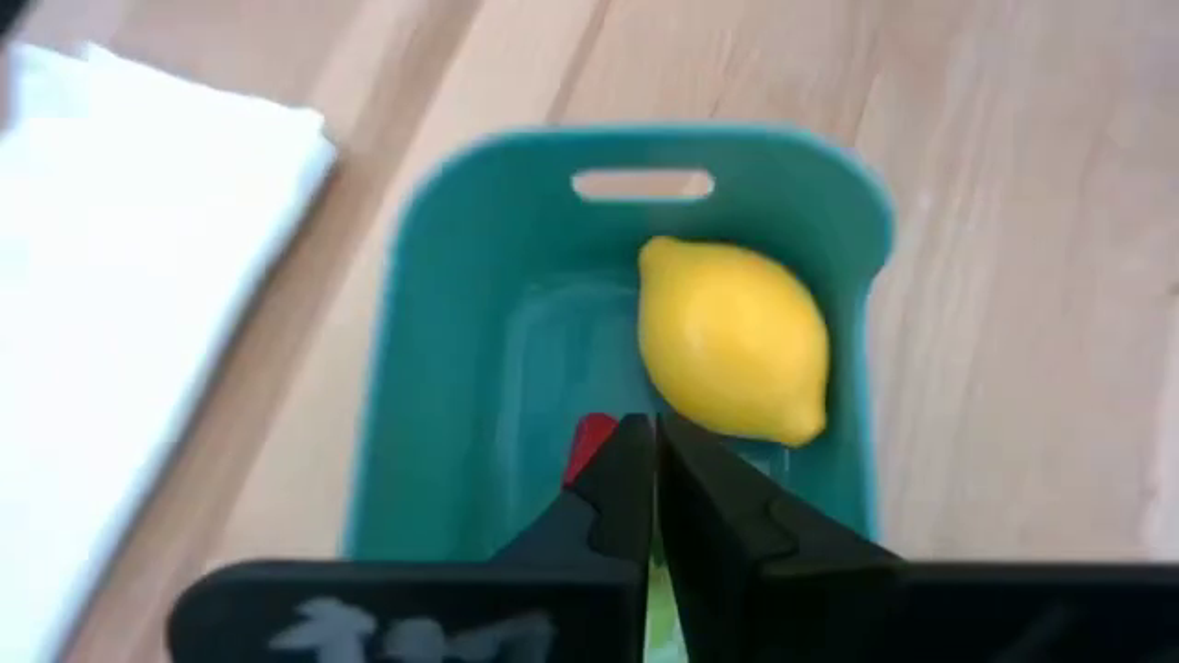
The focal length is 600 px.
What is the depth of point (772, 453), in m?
0.16
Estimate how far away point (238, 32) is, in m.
0.23
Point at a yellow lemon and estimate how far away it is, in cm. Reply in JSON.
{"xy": [734, 348], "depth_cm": 13.3}
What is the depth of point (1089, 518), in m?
0.15
